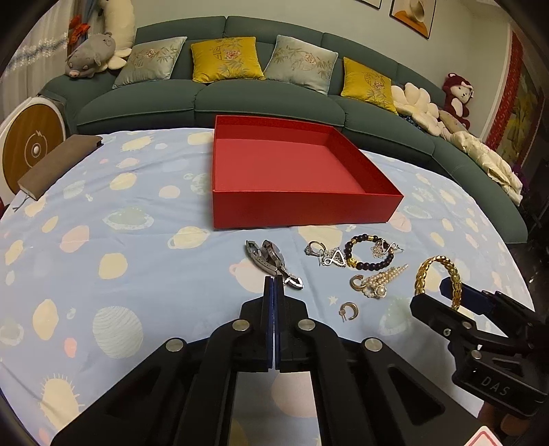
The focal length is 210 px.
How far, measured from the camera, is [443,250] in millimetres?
266

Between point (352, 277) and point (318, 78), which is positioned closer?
point (352, 277)

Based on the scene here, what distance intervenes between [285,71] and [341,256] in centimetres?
126.6

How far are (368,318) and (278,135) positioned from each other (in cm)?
35.9

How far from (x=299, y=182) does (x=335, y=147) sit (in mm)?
158

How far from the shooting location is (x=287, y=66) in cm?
99.8

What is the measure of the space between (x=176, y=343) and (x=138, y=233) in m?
0.177

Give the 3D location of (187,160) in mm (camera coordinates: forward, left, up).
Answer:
(306, 140, 113)

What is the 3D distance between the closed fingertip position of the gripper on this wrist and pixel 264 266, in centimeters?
6.3

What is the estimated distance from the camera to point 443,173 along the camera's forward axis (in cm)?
93.4

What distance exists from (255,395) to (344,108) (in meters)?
1.156

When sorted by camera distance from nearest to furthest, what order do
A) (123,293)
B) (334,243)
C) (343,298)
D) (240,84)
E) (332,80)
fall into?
(123,293) < (343,298) < (334,243) < (240,84) < (332,80)

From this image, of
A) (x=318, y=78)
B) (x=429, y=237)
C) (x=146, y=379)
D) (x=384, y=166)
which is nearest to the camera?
(x=146, y=379)

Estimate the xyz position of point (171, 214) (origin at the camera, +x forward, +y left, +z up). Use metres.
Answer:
(0.223, 0.119, 0.018)

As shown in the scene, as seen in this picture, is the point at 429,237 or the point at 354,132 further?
the point at 354,132

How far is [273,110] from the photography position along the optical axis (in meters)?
0.821

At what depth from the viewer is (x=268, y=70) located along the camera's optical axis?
3.412 feet

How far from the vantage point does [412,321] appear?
176mm

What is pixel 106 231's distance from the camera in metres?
0.185

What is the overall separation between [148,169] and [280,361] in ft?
1.047

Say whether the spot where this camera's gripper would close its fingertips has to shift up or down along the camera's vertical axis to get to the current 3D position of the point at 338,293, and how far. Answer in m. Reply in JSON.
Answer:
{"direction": "down", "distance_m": 0.025}

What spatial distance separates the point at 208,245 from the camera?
0.667ft

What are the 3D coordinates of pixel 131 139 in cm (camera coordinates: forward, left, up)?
(34.0, 30.1, 19.0)

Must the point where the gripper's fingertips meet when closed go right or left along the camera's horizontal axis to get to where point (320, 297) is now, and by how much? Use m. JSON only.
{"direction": "right", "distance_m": 0.041}

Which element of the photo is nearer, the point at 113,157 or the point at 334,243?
the point at 334,243

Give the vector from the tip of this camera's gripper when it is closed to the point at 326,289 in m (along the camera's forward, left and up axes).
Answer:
(0.062, -0.048, -0.021)

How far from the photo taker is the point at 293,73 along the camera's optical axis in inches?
40.07
